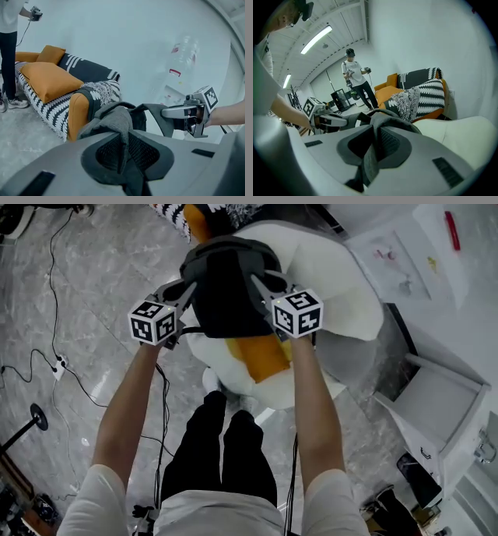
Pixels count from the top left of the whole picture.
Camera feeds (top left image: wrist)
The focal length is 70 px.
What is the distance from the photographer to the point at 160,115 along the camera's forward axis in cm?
19.9

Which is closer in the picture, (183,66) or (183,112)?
(183,112)

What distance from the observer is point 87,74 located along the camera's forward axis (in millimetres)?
847

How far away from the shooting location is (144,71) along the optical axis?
816 mm

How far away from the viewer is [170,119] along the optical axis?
0.204 meters

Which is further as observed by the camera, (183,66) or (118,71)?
(118,71)

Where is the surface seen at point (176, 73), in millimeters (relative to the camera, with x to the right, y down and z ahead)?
(485, -223, 533)

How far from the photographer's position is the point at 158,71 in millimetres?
785

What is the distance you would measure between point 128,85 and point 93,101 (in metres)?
0.649

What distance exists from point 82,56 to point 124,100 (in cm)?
88.8

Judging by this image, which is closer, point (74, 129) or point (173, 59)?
point (74, 129)

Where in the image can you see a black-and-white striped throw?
(50, 112)

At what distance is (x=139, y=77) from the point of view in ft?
2.779

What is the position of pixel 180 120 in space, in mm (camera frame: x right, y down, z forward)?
(197, 80, 203)

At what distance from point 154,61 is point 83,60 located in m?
0.927

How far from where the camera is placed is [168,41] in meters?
0.648

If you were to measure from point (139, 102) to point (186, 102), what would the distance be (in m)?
0.731

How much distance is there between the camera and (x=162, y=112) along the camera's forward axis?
0.638ft
